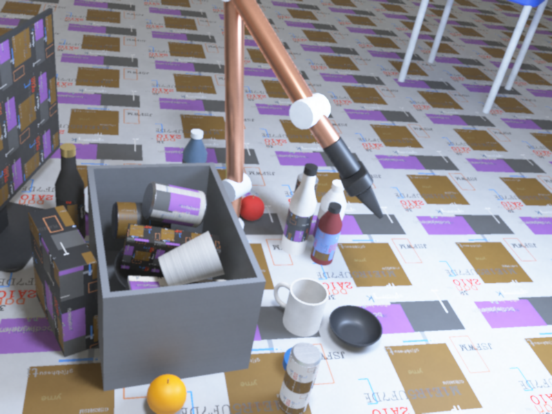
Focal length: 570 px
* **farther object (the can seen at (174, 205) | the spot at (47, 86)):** The spot at (47, 86)
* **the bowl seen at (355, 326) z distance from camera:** 1.2 m
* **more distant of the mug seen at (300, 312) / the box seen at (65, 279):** The mug
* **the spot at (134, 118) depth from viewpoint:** 1.8 m
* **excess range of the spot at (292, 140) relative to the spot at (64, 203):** 0.6 m
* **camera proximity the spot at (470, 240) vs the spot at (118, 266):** The spot at (118, 266)
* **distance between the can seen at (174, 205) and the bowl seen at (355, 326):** 0.5 m
